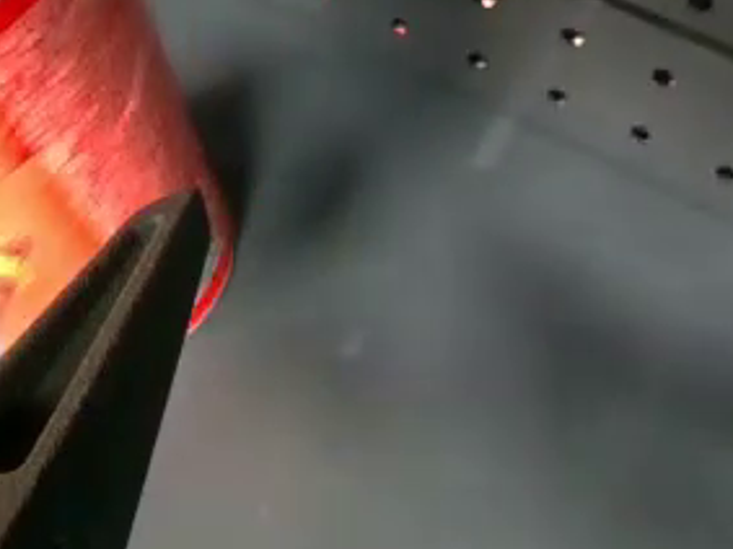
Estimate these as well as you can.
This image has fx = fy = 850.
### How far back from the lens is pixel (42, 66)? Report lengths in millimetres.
Roughly 139 mm.

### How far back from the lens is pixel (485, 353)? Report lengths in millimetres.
Roughly 238 mm.

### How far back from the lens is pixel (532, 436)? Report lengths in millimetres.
Roughly 229 mm.

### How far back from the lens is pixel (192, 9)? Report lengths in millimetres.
Roughly 296 mm.

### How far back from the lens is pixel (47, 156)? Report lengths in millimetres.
Roughly 153 mm.

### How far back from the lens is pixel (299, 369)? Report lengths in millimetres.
Roughly 242 mm.

